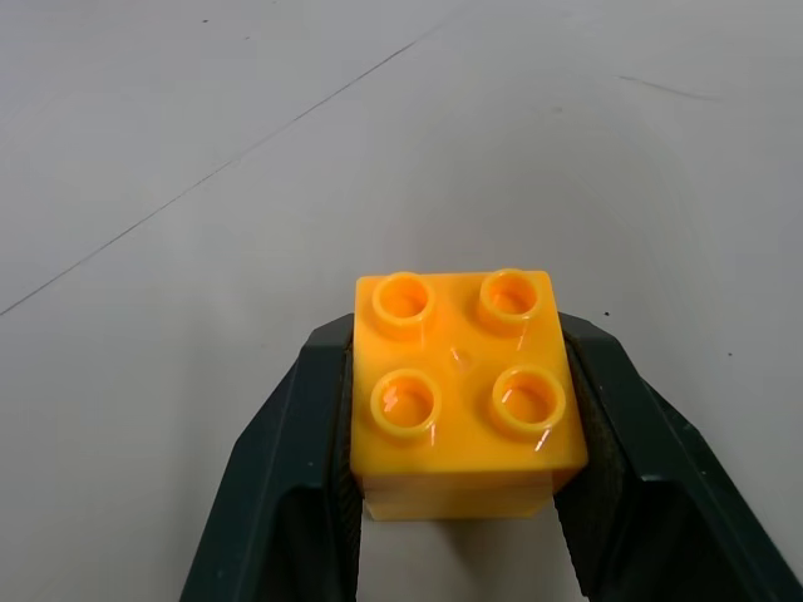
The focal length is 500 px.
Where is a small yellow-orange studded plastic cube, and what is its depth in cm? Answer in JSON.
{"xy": [467, 432], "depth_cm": 7.0}
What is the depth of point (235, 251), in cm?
12.9
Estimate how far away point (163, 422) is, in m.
0.103
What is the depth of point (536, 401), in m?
0.071
